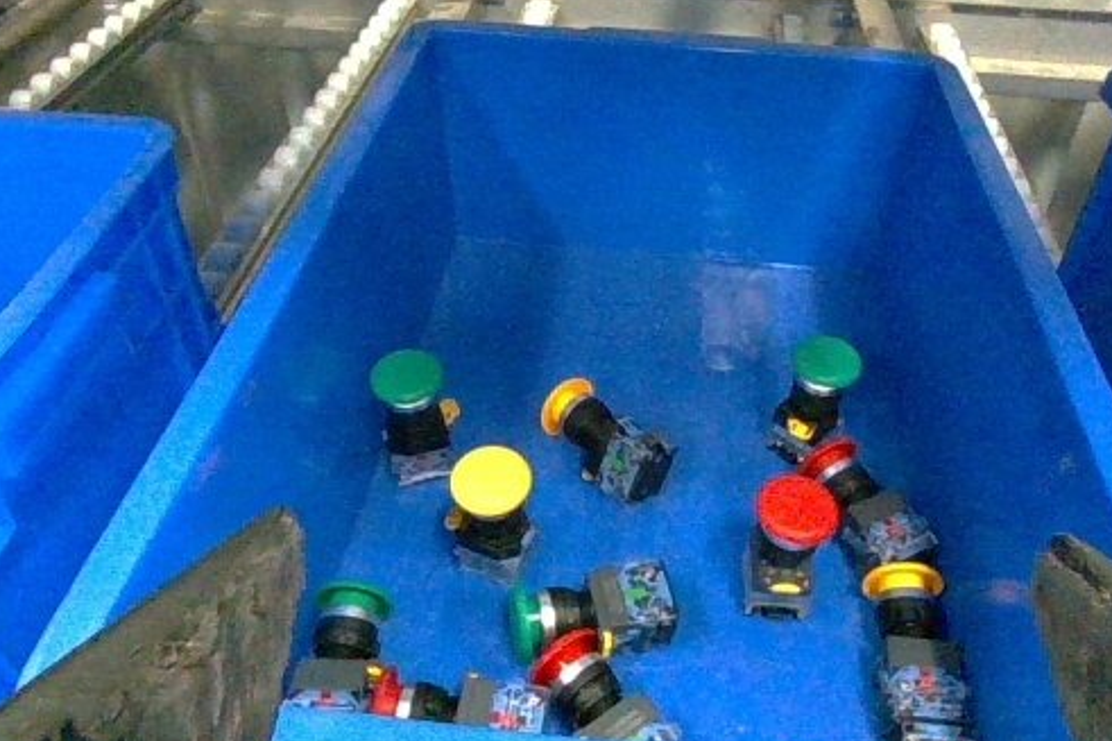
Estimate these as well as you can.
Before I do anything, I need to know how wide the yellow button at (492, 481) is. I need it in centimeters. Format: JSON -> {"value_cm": 3.8}
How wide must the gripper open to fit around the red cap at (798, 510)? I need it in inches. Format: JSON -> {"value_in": 1.5}
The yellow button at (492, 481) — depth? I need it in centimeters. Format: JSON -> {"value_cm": 43.7}
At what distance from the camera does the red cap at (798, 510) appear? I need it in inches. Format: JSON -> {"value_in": 16.6}
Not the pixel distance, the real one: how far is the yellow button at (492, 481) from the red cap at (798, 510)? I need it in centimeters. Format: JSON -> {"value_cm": 14.5}
